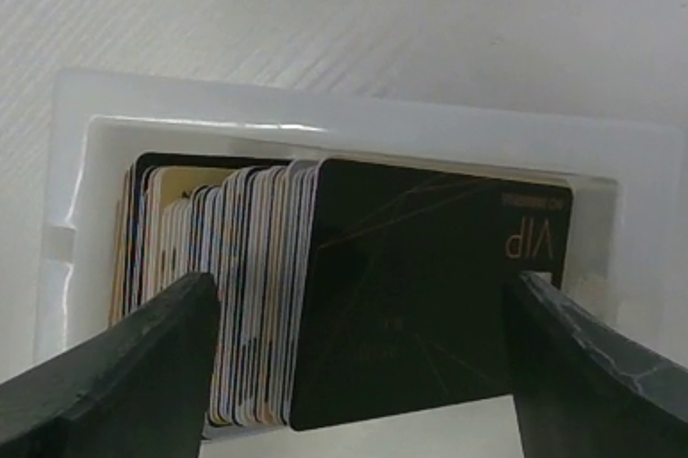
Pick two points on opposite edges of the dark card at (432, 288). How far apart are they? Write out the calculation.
Physical size ≈ 4.8 cm
Edges: (418, 409), (447, 173)
Apparent size = √((447 - 418)² + (409 - 173)²) = 238 px
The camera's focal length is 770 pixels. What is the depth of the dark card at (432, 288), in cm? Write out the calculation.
Depth = focal length × physical size / apparent size = 770 × 4.8 / 238 = 15.5 cm
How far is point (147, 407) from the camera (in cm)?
10.0
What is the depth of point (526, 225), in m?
0.16
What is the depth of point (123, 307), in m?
0.15
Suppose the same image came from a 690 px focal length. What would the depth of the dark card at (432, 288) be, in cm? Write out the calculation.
Depth = focal length × physical size / apparent size = 690 × 4.8 / 238 = 13.9 cm
